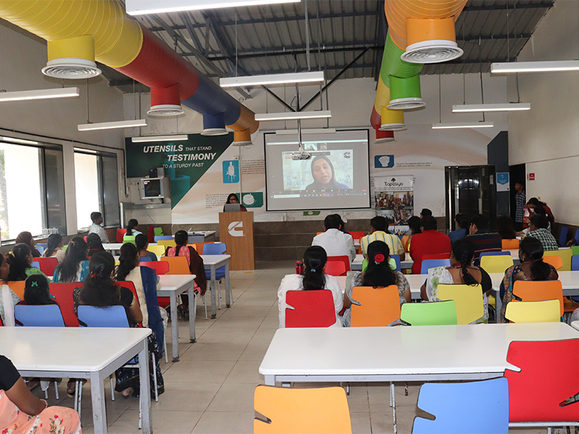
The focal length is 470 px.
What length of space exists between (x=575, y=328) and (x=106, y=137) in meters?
11.0

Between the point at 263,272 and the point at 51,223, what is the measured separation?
175 inches

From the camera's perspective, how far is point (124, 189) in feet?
40.7

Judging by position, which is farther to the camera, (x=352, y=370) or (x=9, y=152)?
(x=9, y=152)

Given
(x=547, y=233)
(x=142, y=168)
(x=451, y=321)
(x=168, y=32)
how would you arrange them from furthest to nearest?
(x=142, y=168) > (x=168, y=32) > (x=547, y=233) > (x=451, y=321)

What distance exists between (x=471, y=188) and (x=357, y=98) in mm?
3634

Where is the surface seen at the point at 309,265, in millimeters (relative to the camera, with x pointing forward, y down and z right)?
(3743, 386, 161)

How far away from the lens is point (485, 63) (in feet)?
35.0

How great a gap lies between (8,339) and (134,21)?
3232 mm

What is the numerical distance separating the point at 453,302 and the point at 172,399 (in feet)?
7.69

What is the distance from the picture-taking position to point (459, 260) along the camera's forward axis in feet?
12.7

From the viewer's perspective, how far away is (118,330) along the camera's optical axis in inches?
125

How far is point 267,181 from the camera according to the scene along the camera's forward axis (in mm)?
11835

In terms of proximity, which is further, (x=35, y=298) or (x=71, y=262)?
(x=71, y=262)

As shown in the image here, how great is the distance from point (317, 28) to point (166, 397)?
7.16m

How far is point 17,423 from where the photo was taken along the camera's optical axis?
2271mm

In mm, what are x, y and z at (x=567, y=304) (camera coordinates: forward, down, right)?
(4658, 882, 2809)

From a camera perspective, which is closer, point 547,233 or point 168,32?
point 547,233

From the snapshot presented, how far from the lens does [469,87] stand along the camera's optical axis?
37.0 feet

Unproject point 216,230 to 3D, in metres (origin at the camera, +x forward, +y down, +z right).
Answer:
(12.07, 0.34, -1.87)

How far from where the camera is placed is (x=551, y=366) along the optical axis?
2.24 meters

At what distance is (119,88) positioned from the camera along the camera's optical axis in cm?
1203

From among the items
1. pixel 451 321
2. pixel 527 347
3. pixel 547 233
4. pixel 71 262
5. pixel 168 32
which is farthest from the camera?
pixel 168 32
